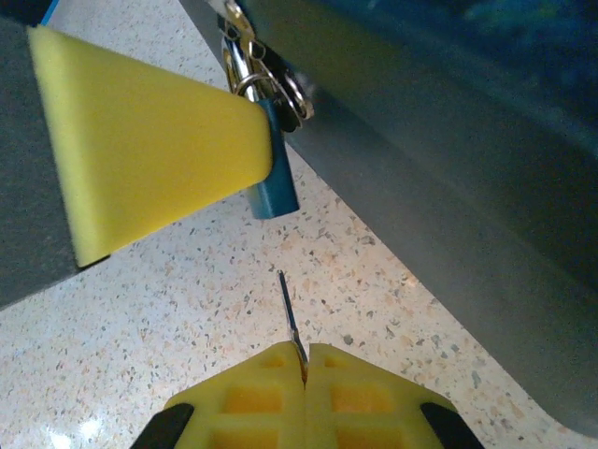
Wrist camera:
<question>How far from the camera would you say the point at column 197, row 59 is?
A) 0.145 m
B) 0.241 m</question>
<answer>B</answer>
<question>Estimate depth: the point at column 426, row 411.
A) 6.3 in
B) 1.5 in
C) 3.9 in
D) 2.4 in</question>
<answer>D</answer>
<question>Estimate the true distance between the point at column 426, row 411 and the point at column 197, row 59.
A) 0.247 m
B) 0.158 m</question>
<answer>A</answer>
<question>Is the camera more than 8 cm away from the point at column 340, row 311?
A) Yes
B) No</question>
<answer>A</answer>
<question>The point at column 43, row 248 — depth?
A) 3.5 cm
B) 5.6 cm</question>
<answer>B</answer>
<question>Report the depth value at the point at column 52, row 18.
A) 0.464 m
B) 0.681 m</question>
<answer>A</answer>
